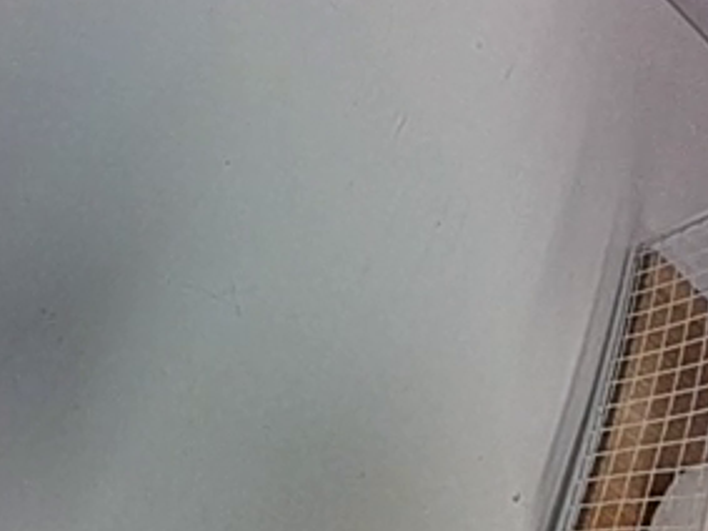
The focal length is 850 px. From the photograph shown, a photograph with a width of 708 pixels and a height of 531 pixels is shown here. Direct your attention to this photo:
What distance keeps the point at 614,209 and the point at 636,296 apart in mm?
51

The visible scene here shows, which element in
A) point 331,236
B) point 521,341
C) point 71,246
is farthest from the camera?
point 521,341

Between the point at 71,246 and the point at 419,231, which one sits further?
the point at 419,231

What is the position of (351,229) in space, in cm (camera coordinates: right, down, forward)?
(-0.1, -1.5, 35.0)

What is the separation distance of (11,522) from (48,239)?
9.8cm

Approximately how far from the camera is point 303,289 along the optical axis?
1.082ft

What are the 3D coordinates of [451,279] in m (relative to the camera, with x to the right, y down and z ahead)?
(0.042, 0.006, 0.370)

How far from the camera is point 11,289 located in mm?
270

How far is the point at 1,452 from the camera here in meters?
0.25

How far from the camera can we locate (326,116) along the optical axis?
360 millimetres

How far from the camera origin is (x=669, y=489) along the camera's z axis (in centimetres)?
37.2

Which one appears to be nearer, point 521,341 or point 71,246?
point 71,246

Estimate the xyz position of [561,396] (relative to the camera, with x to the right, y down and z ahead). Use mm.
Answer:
(97, 60, 386)

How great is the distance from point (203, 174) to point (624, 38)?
30.8 cm

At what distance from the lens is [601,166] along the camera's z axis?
450 mm

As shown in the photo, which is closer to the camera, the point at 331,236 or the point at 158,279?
the point at 158,279

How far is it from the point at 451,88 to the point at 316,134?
0.09 m

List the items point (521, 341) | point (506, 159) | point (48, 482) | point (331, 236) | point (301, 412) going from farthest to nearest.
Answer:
point (506, 159) → point (521, 341) → point (331, 236) → point (301, 412) → point (48, 482)

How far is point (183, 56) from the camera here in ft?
1.09

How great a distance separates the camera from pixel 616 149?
0.46m

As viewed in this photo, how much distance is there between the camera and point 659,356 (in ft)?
1.35

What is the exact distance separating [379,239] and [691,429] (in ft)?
0.65

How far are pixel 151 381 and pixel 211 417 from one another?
2.5 centimetres
